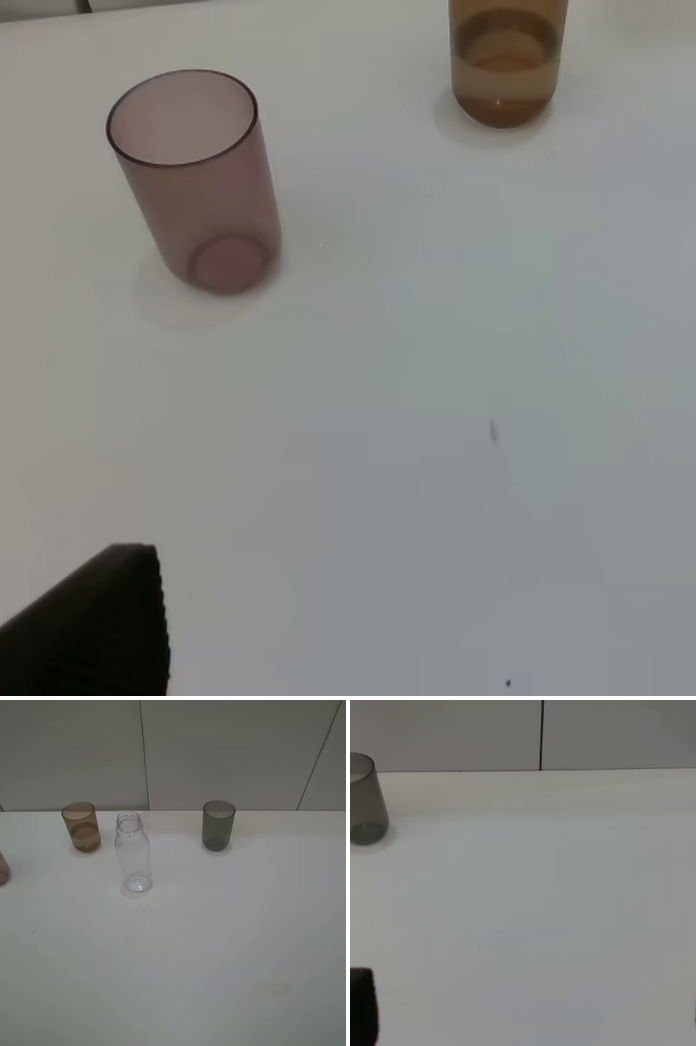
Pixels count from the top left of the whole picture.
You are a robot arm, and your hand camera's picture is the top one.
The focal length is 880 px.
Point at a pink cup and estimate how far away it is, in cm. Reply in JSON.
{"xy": [196, 177], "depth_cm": 37.0}
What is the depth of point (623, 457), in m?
0.37
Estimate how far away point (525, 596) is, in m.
0.34
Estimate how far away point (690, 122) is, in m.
0.51
